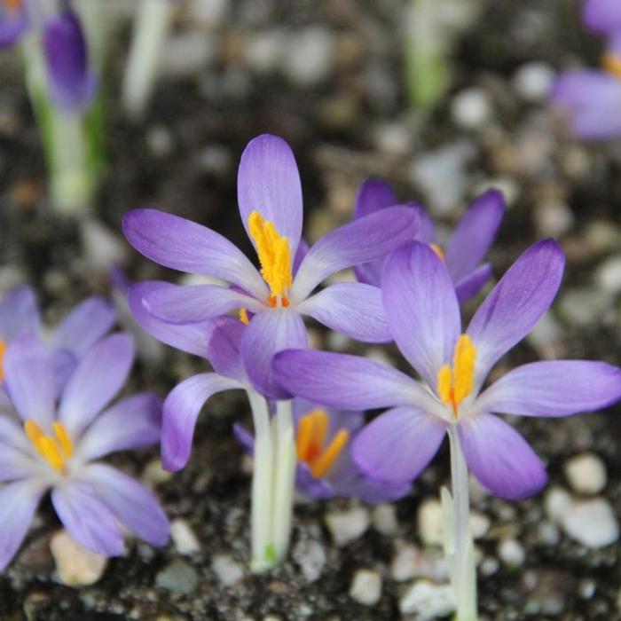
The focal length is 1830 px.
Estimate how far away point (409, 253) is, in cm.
31.8
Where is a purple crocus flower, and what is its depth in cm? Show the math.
Location: (278, 265)
Opposite edges: (131, 244), (411, 236)
Span in the image = √((411 - 131)² + (244 - 236)²) = 280 px
True span ≈ 5.0 cm
Depth = focal length × true span / span in the image = 1830 × 5.0 / 280 = 32.7 cm
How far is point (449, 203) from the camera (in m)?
0.46
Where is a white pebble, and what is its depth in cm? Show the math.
Location: (428, 601)
Opposite edges: (399, 602), (454, 599)
Span in the image = √((454 - 399)² + (602 - 599)²) = 55 px
True span ≈ 1.1 cm
Depth = focal length × true span / span in the image = 1830 × 1.1 / 55 = 36.6 cm
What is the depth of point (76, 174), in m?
0.45
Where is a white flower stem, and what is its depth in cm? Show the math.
Location: (262, 486)
Opposite edges: (256, 392), (262, 569)
Span in the image = √((262 - 256)² + (569 - 392)²) = 177 px
True span ≈ 3.4 cm
Depth = focal length × true span / span in the image = 1830 × 3.4 / 177 = 35.2 cm
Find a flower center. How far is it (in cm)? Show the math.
Location: (272, 258)
Opposite edges: (255, 209), (286, 306)
Span in the image = √((286 - 255)² + (306 - 209)²) = 102 px
True span ≈ 1.8 cm
Depth = focal length × true span / span in the image = 1830 × 1.8 / 102 = 32.3 cm
